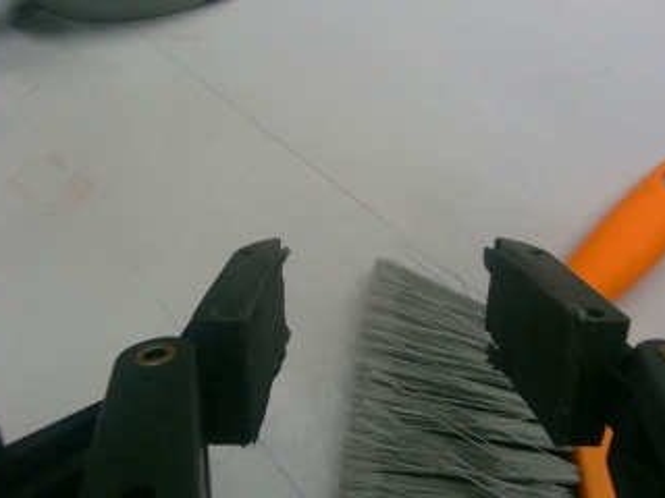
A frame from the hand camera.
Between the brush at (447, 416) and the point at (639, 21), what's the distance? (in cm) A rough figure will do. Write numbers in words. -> twenty-eight centimetres
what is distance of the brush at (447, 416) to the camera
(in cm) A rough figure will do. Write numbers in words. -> fourteen centimetres
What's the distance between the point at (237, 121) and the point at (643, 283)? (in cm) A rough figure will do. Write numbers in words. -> twenty-one centimetres
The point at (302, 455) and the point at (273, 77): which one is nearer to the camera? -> the point at (302, 455)
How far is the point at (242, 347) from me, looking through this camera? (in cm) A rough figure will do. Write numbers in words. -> seven centimetres
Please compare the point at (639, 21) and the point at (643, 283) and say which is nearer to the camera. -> the point at (643, 283)
